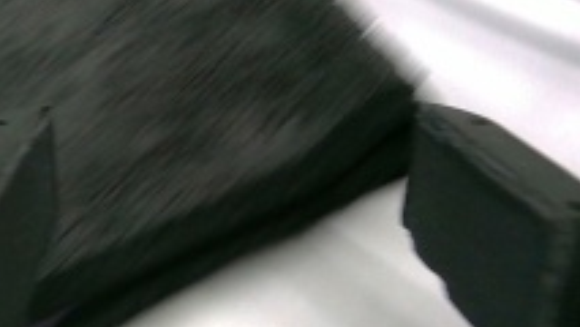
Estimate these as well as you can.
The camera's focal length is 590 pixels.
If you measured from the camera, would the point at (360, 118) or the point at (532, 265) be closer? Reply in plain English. The nearer one is the point at (532, 265).
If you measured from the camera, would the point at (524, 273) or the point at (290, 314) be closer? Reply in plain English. The nearer one is the point at (524, 273).
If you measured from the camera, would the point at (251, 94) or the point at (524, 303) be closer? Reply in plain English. The nearer one is the point at (524, 303).
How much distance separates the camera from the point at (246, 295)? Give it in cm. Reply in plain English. The point at (246, 295) sits about 14.3 centimetres away.
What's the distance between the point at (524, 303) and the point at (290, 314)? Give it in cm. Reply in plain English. Roughly 6.9 centimetres.
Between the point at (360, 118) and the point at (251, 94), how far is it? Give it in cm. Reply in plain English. ~3.0 centimetres
